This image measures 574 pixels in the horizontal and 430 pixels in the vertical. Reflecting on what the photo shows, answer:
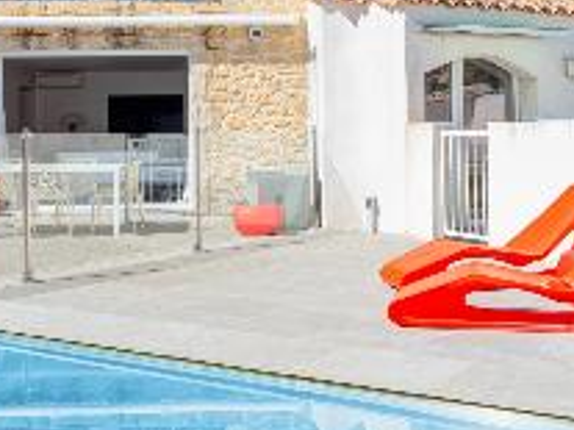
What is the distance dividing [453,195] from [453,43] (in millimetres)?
2932

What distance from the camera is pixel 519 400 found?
7.01 meters

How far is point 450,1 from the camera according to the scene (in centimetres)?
1676

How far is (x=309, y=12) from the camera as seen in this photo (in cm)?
1824

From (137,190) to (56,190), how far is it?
1.18m

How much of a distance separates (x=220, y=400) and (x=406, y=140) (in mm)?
8793

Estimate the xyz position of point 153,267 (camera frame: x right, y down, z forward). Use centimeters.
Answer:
(-156, 61, 1322)

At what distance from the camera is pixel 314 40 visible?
1789 centimetres

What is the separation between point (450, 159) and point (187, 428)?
868cm

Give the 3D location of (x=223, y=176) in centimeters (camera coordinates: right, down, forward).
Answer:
(-99, -61, 1733)

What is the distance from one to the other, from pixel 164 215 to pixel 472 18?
5.58 meters

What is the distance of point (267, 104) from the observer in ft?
60.4

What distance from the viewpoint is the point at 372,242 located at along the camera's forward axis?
1532 centimetres

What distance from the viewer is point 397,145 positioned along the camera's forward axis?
52.5ft

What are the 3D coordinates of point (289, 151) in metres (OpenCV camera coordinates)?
(0.05, -1.01, 17.51)

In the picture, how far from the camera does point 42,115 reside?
95.3 feet

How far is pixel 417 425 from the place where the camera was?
22.9 feet

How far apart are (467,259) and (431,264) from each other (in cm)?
69
